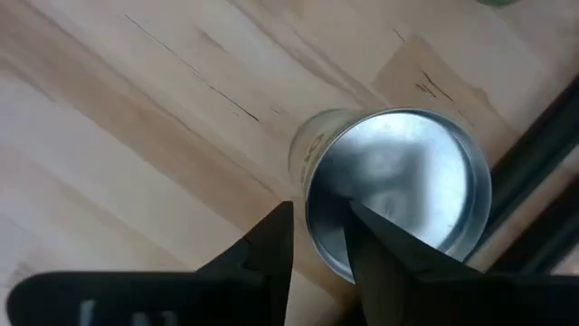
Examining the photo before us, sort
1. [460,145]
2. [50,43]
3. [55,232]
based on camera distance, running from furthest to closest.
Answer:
[55,232] > [50,43] > [460,145]

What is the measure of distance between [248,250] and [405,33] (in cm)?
17.8

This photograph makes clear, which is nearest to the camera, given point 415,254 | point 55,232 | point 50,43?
point 415,254

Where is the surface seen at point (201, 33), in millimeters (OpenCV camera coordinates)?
(-56, -80, 178)

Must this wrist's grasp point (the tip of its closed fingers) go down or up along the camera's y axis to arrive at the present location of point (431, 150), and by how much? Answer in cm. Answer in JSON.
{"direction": "up", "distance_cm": 2.4}

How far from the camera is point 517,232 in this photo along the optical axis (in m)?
0.21

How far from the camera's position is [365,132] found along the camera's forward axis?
0.11 m

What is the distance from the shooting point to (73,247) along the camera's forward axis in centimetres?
19.9

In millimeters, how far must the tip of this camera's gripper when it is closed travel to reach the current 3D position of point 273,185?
94

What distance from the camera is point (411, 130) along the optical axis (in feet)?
0.35

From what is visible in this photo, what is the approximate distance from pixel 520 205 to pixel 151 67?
0.26 metres

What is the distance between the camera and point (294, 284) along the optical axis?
0.21 metres

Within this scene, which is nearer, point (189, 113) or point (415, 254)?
point (415, 254)

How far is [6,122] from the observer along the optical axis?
0.18 metres

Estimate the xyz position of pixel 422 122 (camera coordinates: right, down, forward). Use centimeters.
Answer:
(4.7, -1.5, 10.7)

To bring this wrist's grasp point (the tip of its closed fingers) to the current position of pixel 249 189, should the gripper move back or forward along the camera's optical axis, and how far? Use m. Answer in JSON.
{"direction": "forward", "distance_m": 0.090}

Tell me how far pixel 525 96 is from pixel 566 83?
0.03 m

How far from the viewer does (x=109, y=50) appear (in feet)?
0.58

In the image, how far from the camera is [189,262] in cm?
20.7

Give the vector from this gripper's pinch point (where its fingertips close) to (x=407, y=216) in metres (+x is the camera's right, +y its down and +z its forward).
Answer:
(0.034, 0.002, 0.004)

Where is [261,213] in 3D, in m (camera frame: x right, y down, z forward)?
(-0.022, 0.034, 0.203)

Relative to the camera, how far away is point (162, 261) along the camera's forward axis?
0.20 meters

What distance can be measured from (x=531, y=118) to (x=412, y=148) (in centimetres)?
15.6

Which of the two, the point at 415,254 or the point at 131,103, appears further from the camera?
the point at 131,103

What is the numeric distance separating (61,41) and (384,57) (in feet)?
0.65

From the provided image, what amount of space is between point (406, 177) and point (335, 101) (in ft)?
0.31

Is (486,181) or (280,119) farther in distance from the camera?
(280,119)
